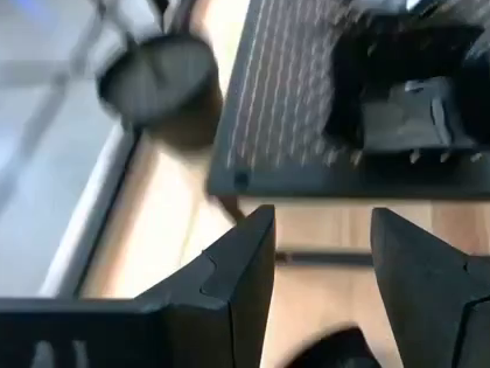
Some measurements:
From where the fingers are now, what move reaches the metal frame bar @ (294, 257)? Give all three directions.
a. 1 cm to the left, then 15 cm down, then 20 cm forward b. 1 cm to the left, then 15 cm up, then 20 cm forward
a.
